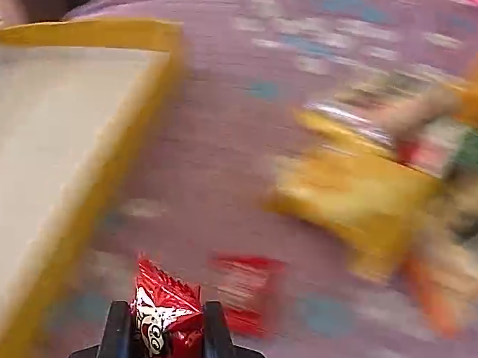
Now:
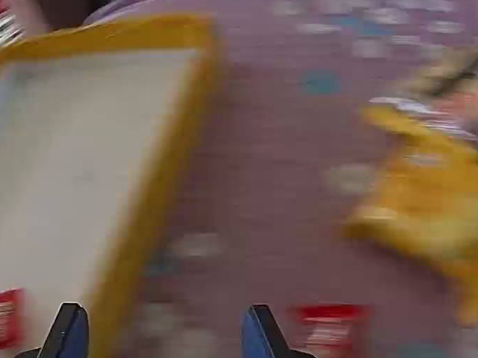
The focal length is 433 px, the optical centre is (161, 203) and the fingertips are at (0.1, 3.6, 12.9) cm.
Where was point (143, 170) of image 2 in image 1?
[102, 149]
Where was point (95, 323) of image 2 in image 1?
[53, 264]
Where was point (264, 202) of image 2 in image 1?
[203, 179]
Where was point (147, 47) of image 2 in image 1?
[119, 45]
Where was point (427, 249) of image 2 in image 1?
[329, 216]
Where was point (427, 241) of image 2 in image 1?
[329, 210]
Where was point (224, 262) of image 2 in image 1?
[163, 222]
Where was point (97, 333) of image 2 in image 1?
[52, 268]
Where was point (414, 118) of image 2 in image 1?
[336, 121]
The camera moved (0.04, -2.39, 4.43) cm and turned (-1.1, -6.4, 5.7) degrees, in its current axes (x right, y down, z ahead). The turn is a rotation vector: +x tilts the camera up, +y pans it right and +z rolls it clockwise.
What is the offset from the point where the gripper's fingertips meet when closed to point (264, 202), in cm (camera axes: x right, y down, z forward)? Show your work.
Match in image 1: (203, 179)
Lens distortion: small
With the camera's turn undone = (203, 179) rotated by (1.1, 6.4, -5.7) degrees = (249, 164)
Shift in y = 164 - 202 = -38 px
Pixels from centre = 164 - 203 = -39 px
Depth = (focal length * move down - pixels from centre * move ahead) / shift = (433 * (-2.39) - (-39) * 4.43) / (-38) = (-1034.87 - (-172.77)) / (-38) = -862.1 / (-38) = 22.7 cm
Right of the camera = (x - centre x) * depth / focal length = (264 - 161) * 22.7 / 433 = 5.4 cm
Down from the camera = (y - centre y) * depth / focal length = (202 - 203) * 22.7 / 433 = -0.1 cm
From the fingertips = (right, down, depth) - fingertips = (5.4, -0.1, 22.7) - (0.1, 3.6, 12.9) = (5.3, -3.7, 9.8) cm
Would the fingertips close on that exact spot? no
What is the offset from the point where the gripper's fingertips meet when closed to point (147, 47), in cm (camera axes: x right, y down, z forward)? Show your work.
Match in image 1: (119, 45)
Lens distortion: small
With the camera's turn undone = (119, 45) rotated by (1.1, 6.4, -5.7) degrees = (151, 39)
Shift in y = 39 - 47 = -8 px, too small to triangulate
Depth by eye: about 33.0 cm
Right of the camera: about -1.2 cm
Down from the camera: about -12.5 cm
From the fingertips = (right, down, depth) - fingertips = (-1.2, -12.5, 33.0) - (0.1, 3.6, 12.9) = (-1.3, -16.1, 20.1) cm
Would the fingertips close on that exact spot? no
